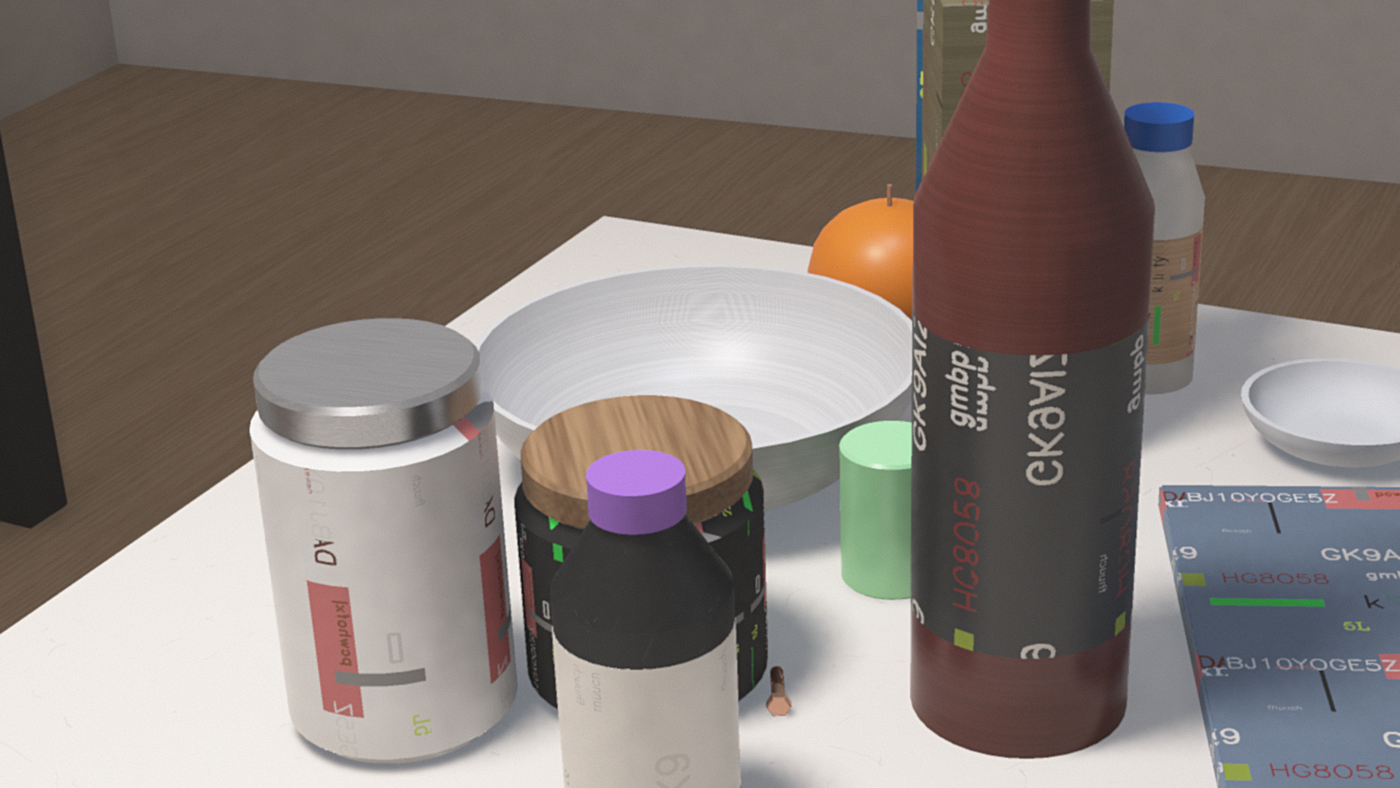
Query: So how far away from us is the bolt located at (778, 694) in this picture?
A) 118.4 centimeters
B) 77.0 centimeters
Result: B
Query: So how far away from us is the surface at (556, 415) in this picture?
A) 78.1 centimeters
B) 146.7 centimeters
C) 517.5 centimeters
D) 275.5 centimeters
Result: A
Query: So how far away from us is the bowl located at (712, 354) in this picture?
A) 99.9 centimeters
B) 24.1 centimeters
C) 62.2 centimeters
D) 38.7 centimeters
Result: A
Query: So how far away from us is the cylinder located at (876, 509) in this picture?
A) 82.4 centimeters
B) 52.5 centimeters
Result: A
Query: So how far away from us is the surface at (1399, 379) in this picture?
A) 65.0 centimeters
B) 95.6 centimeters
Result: B
